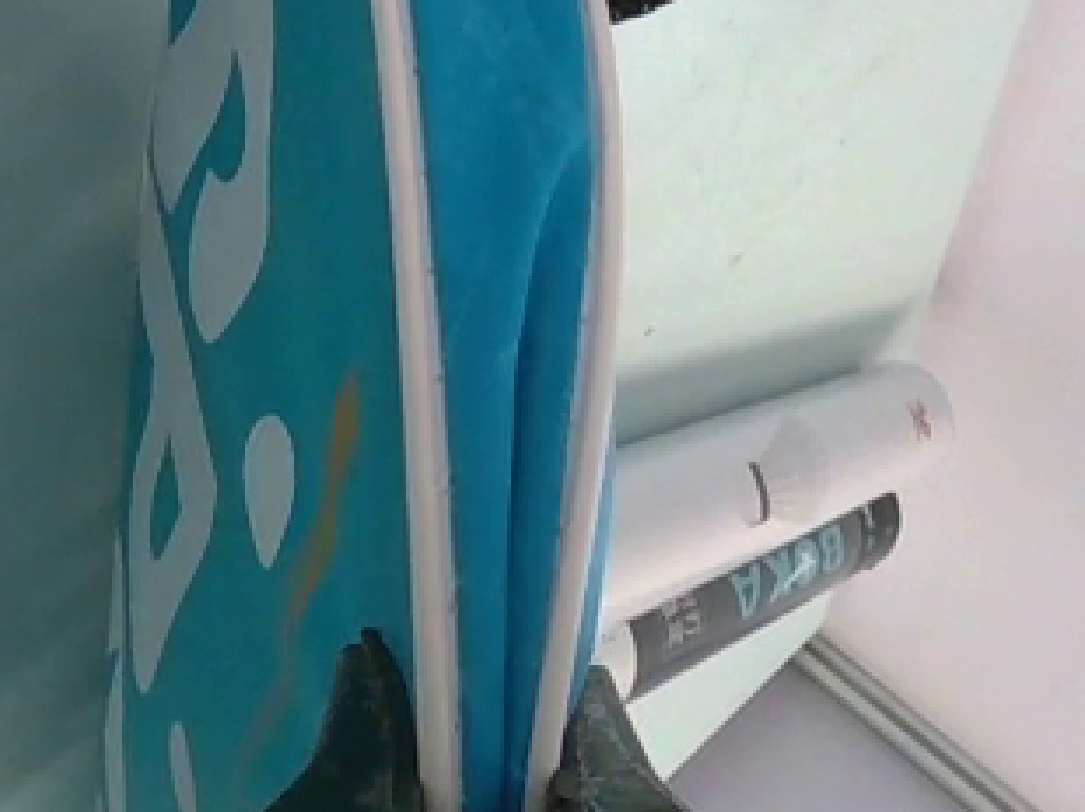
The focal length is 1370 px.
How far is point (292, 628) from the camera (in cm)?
15.2
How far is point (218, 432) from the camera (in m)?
0.180
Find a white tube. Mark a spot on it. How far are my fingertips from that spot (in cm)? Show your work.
Where the fingertips would meet: pixel (499, 682), depth ≈ 14.9 cm
White tube: pixel (708, 491), depth ≈ 54.8 cm
Forward = object depth - fingertip depth = 54.8 - 14.9 = 39.9 cm
Right of the fingertips ≈ 7.9 cm
Down from the fingertips ≈ -2.9 cm
Straight-line distance = sqrt(forward^2 + right^2 + down^2) = sqrt(39.9^2 + 7.9^2 + (-2.9)^2) = 40.8 cm
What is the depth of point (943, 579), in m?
0.946
